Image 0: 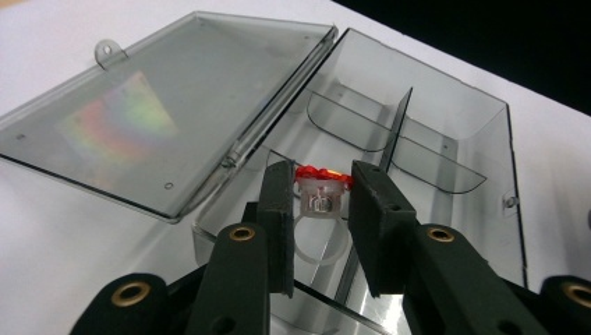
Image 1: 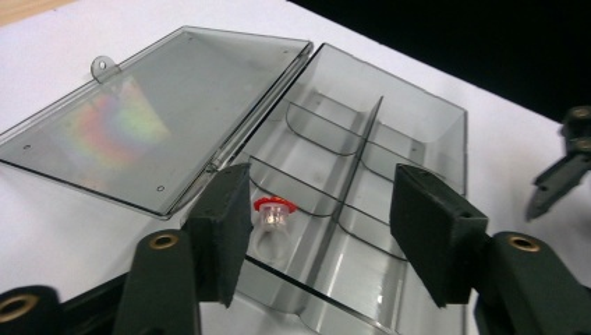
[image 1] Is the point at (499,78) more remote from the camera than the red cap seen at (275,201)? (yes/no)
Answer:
Yes.
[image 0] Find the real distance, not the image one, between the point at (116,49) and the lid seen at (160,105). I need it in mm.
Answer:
Roughly 55 millimetres.
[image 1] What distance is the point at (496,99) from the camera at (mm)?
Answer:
Roughly 344 millimetres.
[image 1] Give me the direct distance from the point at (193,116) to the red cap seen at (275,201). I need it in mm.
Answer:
Roughly 93 millimetres.
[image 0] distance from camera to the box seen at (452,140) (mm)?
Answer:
Roughly 237 millimetres.
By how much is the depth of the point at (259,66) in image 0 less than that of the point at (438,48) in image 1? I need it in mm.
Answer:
182 millimetres.
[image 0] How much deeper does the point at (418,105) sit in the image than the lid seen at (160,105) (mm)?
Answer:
Roughly 46 millimetres.
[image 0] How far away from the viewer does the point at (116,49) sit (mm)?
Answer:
Roughly 198 millimetres.
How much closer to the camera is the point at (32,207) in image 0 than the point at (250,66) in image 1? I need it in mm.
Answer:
121 millimetres.
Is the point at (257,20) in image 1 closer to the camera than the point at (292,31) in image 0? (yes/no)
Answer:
No.
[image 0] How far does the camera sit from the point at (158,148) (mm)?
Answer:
Roughly 166 millimetres.
